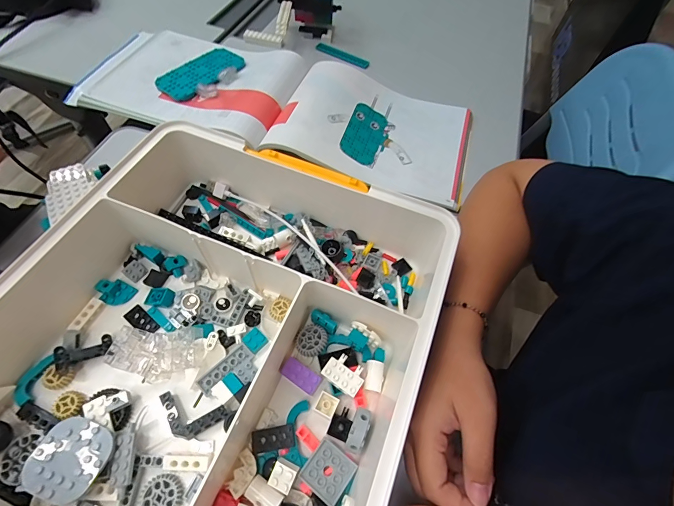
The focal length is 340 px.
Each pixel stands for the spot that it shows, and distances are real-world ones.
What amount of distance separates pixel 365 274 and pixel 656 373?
0.689 feet

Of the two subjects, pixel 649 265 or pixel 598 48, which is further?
pixel 598 48

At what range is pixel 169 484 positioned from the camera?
0.804 feet

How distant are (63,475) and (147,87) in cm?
46.5

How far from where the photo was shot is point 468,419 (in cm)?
23.1

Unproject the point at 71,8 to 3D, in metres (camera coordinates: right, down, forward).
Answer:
(-0.462, -0.426, 0.601)

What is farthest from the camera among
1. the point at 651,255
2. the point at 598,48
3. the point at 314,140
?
the point at 598,48

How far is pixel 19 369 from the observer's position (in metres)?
0.275

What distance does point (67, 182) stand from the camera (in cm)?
35.4

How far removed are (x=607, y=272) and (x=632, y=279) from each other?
0.018 metres

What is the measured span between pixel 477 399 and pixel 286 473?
0.463 feet

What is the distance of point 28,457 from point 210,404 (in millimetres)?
118

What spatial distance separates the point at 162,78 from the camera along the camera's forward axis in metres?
0.487

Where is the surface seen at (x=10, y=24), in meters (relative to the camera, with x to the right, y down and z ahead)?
(-0.541, -0.379, 0.571)

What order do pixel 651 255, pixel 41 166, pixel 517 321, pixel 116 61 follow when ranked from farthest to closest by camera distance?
1. pixel 41 166
2. pixel 517 321
3. pixel 116 61
4. pixel 651 255

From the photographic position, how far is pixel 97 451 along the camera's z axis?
24.0 centimetres

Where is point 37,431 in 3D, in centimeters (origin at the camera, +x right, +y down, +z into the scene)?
(-22.1, 13.2, 25.5)

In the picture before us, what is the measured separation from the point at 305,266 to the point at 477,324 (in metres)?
0.160

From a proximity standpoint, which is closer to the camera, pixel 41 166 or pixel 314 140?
pixel 314 140

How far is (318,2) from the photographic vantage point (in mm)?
564

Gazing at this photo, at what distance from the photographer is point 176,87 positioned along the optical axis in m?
0.478

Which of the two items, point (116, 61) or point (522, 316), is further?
point (522, 316)

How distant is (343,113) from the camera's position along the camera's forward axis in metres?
0.461
